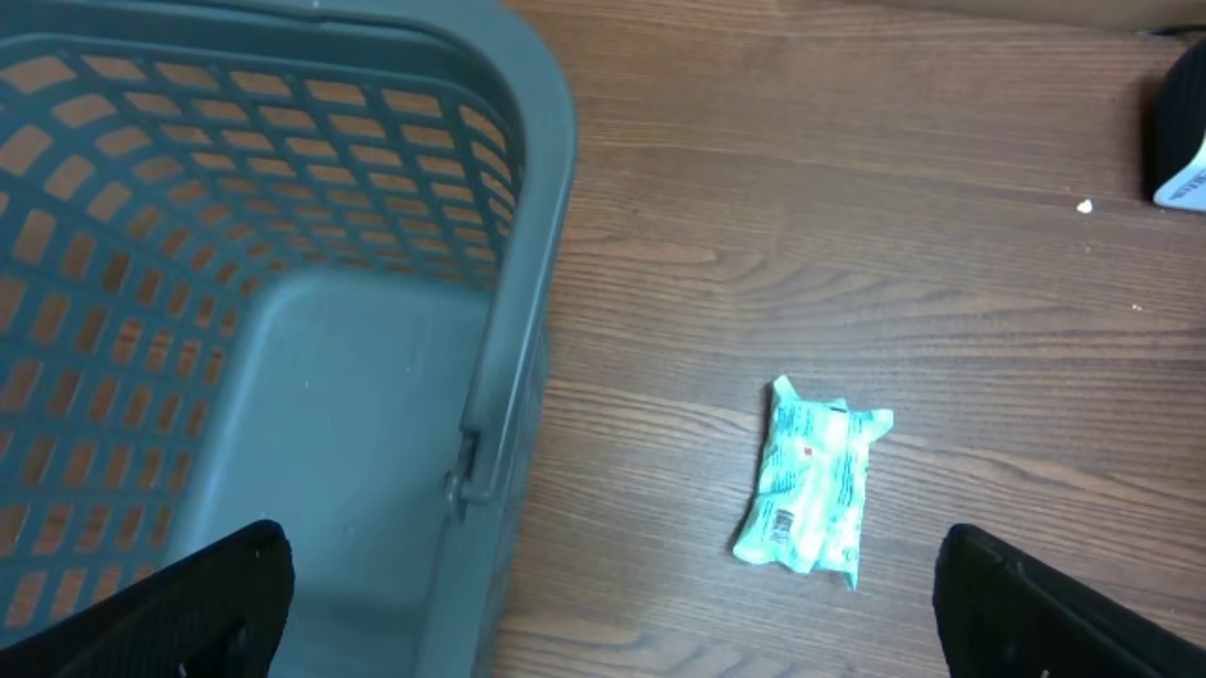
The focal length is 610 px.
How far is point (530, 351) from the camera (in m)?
0.18
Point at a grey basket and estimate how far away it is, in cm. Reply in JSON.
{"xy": [287, 162], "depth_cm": 32.4}
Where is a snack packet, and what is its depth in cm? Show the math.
Pixel: (801, 530)
Edges: (794, 568), (835, 402)
Size in the image = sqrt((835 - 794)^2 + (568 - 402)^2) = 171 px
True size: about 11.6 cm
Depth = focal length * true size / size in the image = 610 * 11.6 / 171 = 41.4 cm
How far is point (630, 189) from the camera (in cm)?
50.1
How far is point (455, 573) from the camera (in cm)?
17.4
